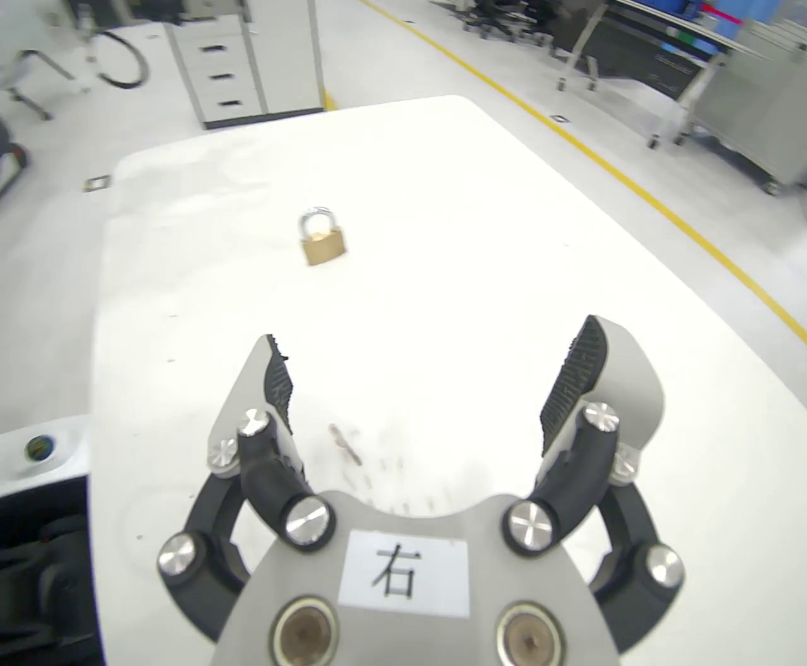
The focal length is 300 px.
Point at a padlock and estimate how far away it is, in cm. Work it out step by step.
Position in the image: (320, 246)
Edges: (301, 240), (339, 228)
Span in the image = √((339 − 301)² + (240 − 228)²) = 40 px
True span ≈ 4.0 cm
Distance = focal length × true span / span in the image = 300 × 4.0 / 40 = 30.0 cm
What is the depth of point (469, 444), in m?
0.23
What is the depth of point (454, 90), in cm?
242.5
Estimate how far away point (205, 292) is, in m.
0.30
